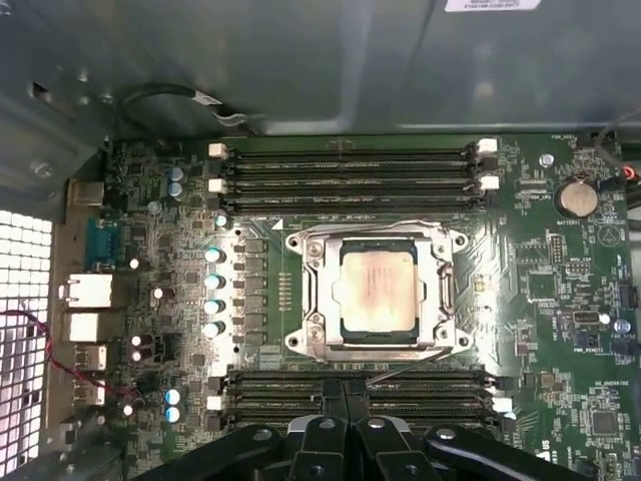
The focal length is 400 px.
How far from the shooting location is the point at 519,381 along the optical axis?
0.216m

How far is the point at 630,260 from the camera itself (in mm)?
221

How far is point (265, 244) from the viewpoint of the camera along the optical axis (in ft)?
0.746

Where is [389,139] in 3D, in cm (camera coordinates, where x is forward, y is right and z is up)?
(23.1, 4.1, 6.1)

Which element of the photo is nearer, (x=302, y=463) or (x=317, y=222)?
(x=302, y=463)

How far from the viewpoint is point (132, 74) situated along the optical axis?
0.172m

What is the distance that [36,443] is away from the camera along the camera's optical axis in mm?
183

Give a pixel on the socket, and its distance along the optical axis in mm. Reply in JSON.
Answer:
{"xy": [378, 289], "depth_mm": 215}

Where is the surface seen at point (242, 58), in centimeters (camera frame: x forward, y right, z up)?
(16.3, -3.1, 7.7)

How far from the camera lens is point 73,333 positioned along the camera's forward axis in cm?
19.8

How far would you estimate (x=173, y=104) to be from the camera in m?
0.194

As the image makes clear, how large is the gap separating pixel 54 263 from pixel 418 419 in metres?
0.203

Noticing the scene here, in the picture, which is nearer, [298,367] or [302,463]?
[302,463]

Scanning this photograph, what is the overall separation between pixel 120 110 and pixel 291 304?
0.129 meters

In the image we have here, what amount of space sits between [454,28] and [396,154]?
0.300 feet

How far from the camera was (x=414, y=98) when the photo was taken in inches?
7.60

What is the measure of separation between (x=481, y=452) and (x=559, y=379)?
149 mm

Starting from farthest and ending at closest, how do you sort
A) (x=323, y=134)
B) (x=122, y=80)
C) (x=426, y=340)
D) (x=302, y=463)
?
(x=323, y=134)
(x=426, y=340)
(x=122, y=80)
(x=302, y=463)
